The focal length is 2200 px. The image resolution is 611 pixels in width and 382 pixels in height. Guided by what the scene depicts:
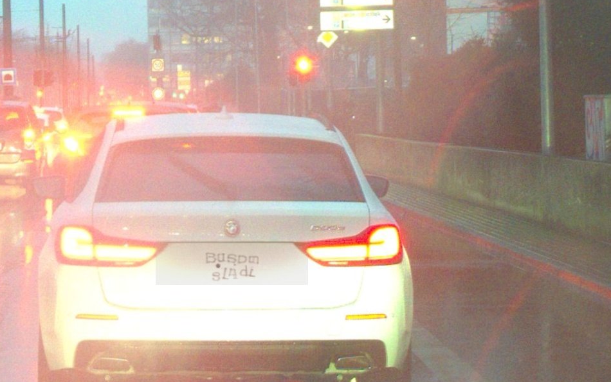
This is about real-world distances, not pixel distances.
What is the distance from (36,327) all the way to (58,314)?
0.41 feet

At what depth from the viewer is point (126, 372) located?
32.6ft

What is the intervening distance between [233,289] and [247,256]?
0.16 meters

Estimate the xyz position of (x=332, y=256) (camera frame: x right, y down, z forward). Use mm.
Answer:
(122, 295, 10002)

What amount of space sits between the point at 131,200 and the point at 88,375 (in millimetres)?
803

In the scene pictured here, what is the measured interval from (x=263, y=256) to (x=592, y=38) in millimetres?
21959

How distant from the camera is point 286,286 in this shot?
10.0 m

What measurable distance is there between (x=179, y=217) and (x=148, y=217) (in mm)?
139

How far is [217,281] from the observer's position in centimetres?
996

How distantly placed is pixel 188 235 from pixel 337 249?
0.68 meters

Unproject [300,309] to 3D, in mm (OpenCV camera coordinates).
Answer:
(-21, 533, 10012)

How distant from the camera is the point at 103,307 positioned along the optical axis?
995cm

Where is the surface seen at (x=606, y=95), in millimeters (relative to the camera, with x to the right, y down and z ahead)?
(4233, -1340, 31236)

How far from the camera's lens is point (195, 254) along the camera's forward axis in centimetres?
997

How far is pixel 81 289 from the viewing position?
9.94 metres

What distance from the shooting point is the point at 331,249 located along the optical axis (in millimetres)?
10011

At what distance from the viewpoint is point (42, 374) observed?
32.5 feet

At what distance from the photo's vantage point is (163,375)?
9916 mm
